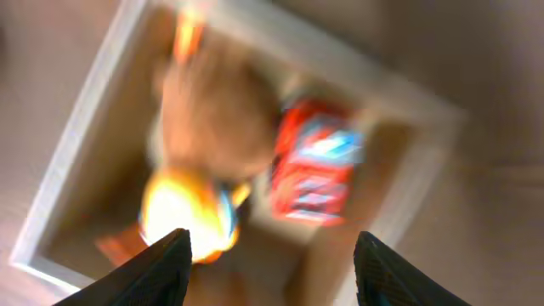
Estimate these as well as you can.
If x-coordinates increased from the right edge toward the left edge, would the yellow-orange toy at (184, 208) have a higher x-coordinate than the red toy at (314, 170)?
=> yes
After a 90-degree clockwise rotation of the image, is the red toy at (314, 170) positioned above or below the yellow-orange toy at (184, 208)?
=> below
